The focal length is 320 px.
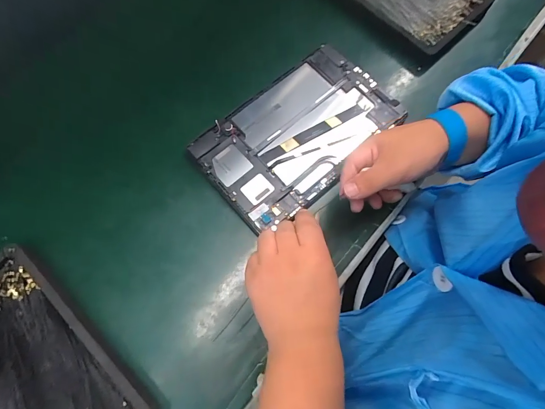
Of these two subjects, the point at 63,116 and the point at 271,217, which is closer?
the point at 271,217

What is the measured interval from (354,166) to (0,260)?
38.6 cm

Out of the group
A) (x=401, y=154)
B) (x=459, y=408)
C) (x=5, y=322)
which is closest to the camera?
(x=459, y=408)

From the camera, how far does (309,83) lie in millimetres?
406

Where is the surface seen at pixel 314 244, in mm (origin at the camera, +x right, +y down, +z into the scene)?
(34, 32, 254)

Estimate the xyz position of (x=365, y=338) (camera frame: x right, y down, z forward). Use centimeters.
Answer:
(9.1, 13.1, 31.0)

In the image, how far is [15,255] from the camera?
33.9 centimetres

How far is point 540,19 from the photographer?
1.387 feet

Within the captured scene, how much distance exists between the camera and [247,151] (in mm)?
382

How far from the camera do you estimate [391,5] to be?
0.435m

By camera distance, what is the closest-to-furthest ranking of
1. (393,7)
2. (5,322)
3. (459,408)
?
1. (459,408)
2. (5,322)
3. (393,7)

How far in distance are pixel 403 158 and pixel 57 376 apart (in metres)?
0.393

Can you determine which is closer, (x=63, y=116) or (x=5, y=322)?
(x=5, y=322)

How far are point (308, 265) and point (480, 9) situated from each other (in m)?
0.457

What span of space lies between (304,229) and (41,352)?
0.292 m

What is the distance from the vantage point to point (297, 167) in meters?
0.388

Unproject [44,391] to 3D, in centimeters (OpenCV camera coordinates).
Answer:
(-22.1, 18.0, 30.5)

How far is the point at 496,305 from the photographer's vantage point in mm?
184

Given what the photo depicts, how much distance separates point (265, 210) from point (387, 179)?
136mm

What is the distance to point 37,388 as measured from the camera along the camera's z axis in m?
0.305

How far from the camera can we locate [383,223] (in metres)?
0.369

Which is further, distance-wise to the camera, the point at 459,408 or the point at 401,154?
the point at 401,154

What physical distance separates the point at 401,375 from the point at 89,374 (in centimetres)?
28.9
